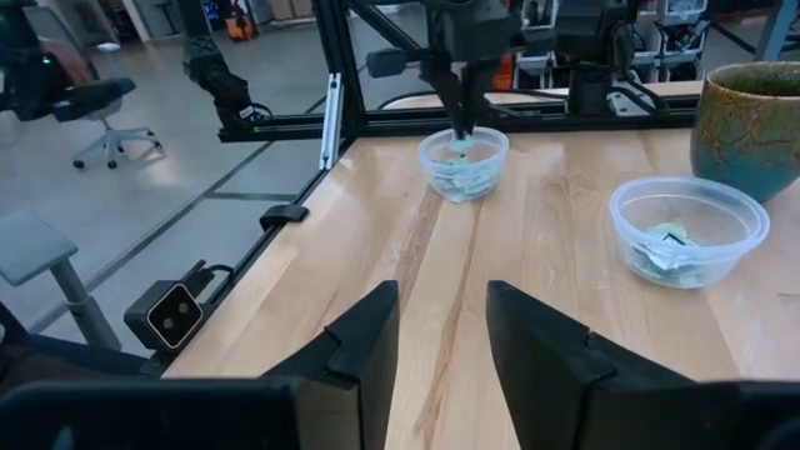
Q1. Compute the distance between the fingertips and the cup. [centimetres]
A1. The gap is 37.9 cm.

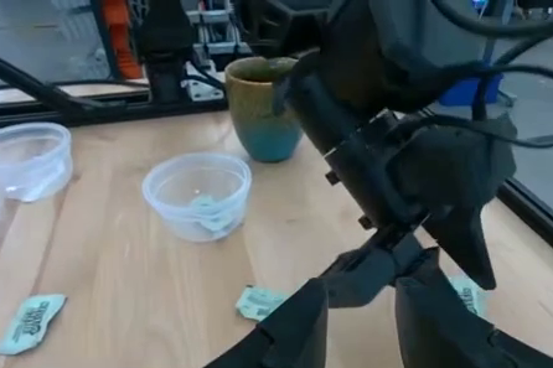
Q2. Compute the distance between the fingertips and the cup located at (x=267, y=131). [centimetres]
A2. The gap is 39.9 cm.

